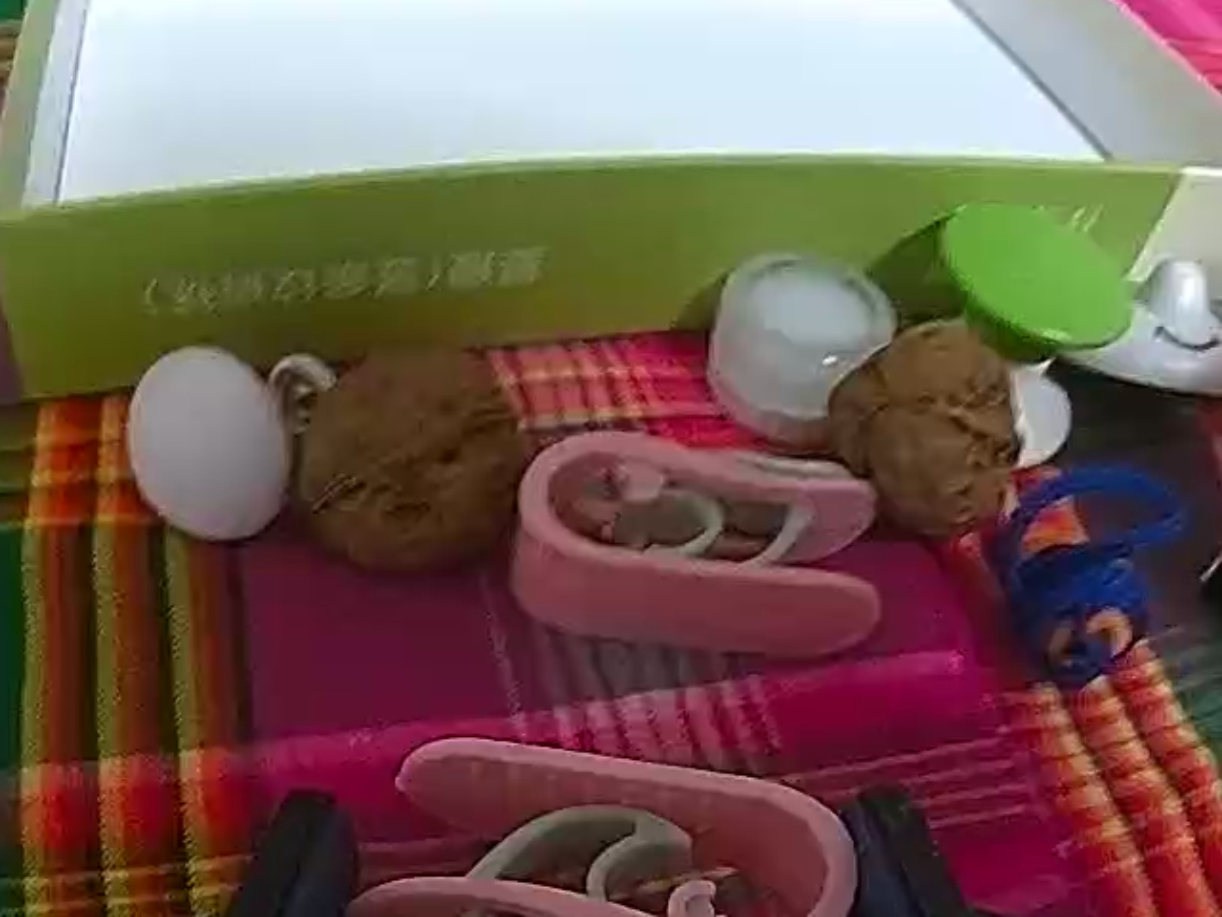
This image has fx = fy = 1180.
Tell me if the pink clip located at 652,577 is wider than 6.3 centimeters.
No.
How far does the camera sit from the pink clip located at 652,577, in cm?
14.2
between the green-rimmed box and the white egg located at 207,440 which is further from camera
green-rimmed box
